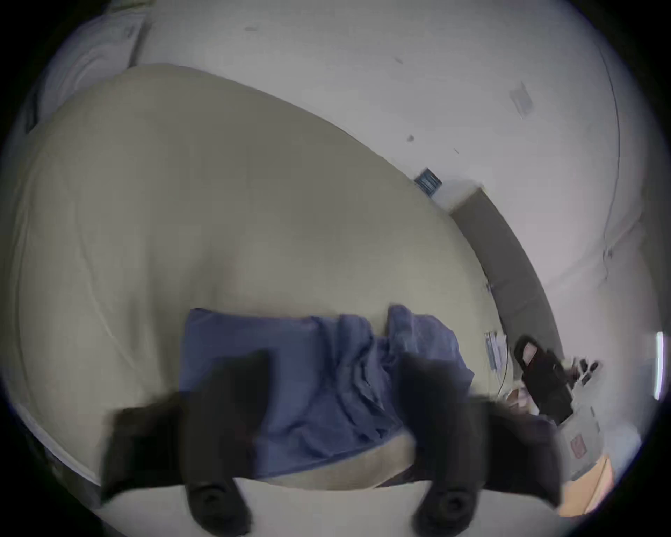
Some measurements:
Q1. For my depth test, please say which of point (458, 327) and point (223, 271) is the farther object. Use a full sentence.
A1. Of point (458, 327) and point (223, 271), the more remote from the camera is point (458, 327).

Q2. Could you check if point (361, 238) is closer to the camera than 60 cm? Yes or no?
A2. yes

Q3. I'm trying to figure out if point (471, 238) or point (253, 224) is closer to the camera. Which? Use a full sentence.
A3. In this photo, of point (471, 238) and point (253, 224), the one closer to the camera is point (253, 224).

